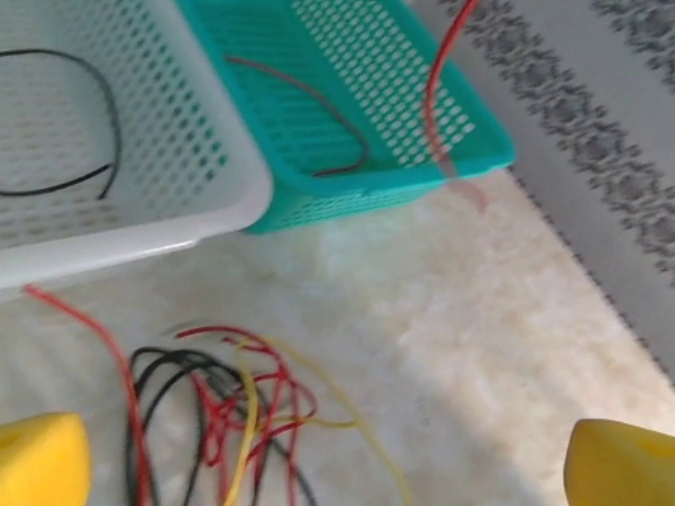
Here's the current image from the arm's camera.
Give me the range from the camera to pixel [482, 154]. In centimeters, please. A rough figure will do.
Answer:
51 cm
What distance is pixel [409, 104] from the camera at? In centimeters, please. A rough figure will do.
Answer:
56 cm
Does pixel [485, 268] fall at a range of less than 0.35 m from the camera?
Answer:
no
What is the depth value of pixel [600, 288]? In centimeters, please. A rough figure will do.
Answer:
72 cm
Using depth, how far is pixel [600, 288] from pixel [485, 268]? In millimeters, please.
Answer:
233 mm
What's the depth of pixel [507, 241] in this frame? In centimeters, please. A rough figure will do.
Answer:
62 cm
